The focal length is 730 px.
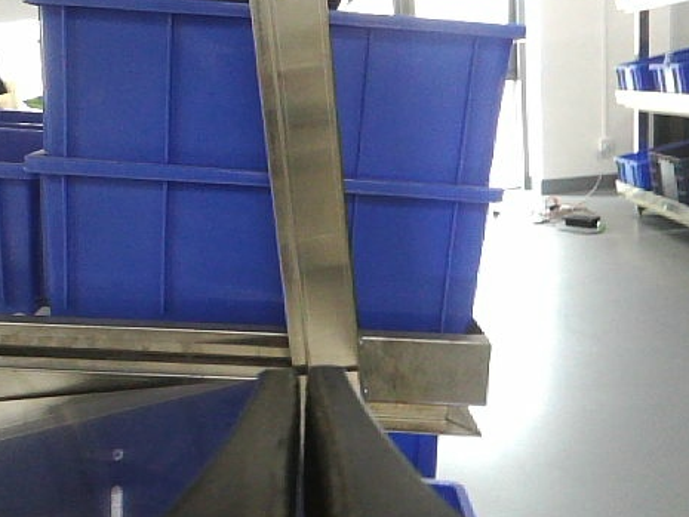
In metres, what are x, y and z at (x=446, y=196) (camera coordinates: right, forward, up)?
(0.102, 0.739, 0.063)

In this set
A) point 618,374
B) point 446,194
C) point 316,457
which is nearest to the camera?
point 316,457

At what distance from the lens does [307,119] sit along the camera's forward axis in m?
0.63

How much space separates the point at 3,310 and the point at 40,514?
0.37 m

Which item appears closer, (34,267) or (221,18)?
(221,18)

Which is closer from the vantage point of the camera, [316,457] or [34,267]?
[316,457]

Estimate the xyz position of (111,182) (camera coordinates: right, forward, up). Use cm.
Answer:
(-23.5, 72.8, 7.7)

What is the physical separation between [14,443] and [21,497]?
0.09 metres

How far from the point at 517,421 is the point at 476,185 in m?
1.88

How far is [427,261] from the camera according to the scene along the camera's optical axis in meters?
0.78

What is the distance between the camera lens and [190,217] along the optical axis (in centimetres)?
74.0

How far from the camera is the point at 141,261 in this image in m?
0.75

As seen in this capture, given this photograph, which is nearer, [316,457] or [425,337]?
[316,457]

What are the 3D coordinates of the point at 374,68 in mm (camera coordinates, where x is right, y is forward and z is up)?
(29, 716, 186)

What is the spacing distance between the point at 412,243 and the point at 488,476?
1.45 metres

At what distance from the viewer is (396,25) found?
694mm

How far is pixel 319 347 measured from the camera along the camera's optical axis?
2.251 feet

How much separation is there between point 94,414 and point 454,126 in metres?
0.44

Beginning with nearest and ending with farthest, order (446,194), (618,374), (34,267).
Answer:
(446,194)
(34,267)
(618,374)

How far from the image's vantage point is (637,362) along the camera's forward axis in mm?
3065

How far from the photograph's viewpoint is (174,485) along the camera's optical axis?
0.51 metres

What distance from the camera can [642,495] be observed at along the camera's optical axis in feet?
6.89

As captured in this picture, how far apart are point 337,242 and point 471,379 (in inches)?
8.66
